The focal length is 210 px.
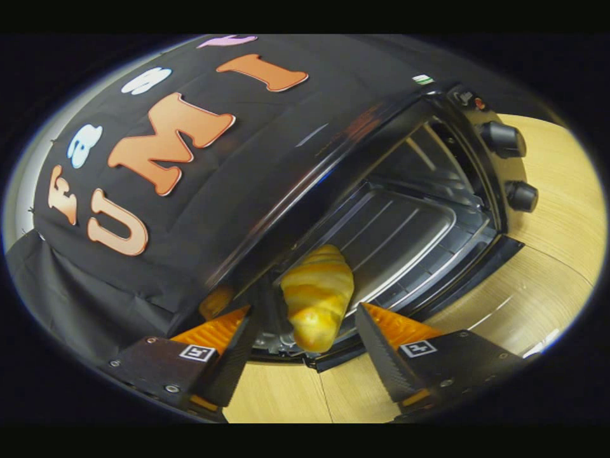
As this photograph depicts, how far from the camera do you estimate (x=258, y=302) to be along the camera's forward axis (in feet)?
0.940

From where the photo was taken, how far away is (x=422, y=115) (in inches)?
3.40

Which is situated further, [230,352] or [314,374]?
[314,374]

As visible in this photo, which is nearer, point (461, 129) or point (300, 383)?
point (461, 129)

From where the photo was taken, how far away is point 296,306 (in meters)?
0.172

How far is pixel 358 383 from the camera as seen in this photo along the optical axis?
177 mm

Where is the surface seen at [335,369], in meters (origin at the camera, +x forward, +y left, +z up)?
(0.215, -0.042, -0.214)

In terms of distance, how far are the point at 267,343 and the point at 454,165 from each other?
0.278 meters

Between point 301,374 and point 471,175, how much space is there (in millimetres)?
344

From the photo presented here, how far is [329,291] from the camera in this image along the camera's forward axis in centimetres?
16.9

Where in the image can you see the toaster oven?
(401, 191)

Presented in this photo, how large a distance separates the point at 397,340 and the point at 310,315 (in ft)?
0.294

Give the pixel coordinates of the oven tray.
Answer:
(401, 235)

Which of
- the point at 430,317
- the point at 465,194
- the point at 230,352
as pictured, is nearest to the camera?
the point at 230,352

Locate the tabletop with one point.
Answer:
(553, 210)

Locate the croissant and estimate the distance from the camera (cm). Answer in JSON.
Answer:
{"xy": [317, 298], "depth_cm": 16.6}

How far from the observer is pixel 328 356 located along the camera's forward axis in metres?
0.208

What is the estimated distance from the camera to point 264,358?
19.3 cm

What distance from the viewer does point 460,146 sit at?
0.090 metres

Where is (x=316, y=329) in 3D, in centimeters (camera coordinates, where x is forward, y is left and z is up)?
(15.2, -0.9, -9.4)

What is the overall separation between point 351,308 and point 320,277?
4.9 cm
